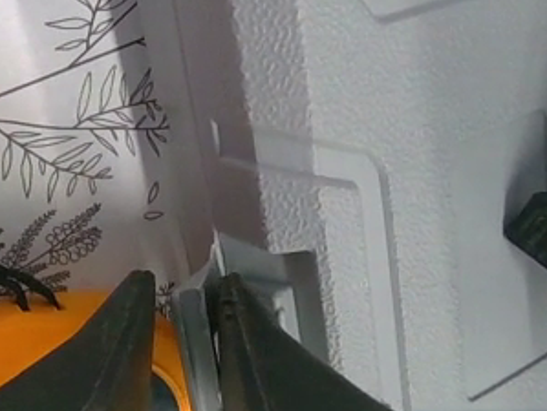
[INFO] point (291,79) depth value: 0.125 m
[INFO] point (46,408) z distance from camera: 0.077 m
[INFO] point (341,242)–point (125,360) distance: 0.056 m
[INFO] point (92,333) depth from viewpoint: 0.104 m
[INFO] farther item, point (125,360) vs point (540,362): point (540,362)
[INFO] depth at point (280,406): 0.080 m
